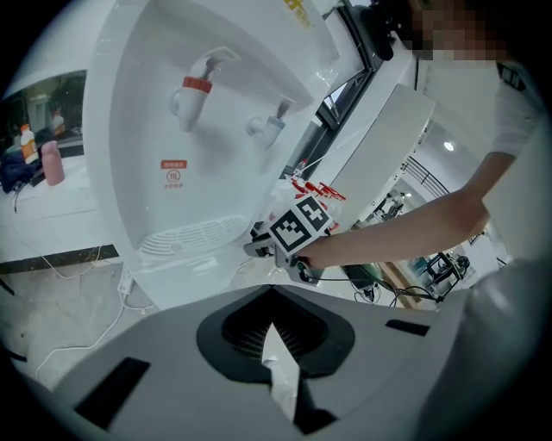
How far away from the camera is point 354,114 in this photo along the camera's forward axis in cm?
95.5

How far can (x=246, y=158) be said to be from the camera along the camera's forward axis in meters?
0.21

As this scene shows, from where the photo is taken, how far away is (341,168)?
44.81 inches

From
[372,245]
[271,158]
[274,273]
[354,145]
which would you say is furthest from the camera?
[354,145]

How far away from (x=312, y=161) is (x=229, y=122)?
53.28 inches

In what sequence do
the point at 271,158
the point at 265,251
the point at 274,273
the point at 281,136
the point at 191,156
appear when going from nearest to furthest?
the point at 191,156
the point at 281,136
the point at 271,158
the point at 265,251
the point at 274,273

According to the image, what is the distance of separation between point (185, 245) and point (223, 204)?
107 millimetres

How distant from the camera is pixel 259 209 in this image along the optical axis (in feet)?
1.06

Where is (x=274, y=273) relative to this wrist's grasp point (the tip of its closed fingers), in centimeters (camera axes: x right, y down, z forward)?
(-0.8, 27.9, 66.5)

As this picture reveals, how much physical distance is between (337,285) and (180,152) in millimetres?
1262

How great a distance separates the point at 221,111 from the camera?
129 mm

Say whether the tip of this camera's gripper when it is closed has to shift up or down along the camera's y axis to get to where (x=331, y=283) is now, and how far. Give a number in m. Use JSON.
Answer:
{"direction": "down", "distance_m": 0.480}

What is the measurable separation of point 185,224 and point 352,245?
0.961 ft

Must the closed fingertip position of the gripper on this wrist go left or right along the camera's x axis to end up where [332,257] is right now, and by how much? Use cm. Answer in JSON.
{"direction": "right", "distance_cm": 9.1}

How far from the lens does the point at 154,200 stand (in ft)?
0.47

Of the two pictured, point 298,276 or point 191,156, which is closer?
point 191,156

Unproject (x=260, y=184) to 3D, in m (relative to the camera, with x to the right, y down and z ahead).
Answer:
(-0.032, -0.077, 0.273)

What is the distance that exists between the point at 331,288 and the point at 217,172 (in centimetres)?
112.6

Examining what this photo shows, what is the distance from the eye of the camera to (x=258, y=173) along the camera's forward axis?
0.829ft

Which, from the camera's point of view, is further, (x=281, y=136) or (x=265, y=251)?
(x=265, y=251)

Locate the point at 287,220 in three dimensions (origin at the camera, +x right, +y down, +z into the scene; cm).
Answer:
(1.9, 0.1, 19.2)

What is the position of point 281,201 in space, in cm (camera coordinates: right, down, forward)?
(4.0, -10.8, 75.3)

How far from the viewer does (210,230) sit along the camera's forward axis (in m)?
0.24

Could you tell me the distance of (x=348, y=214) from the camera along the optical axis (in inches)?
46.32

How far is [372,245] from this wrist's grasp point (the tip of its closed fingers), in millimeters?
156

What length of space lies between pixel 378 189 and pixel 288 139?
3.799 ft

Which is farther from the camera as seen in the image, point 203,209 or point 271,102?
point 203,209
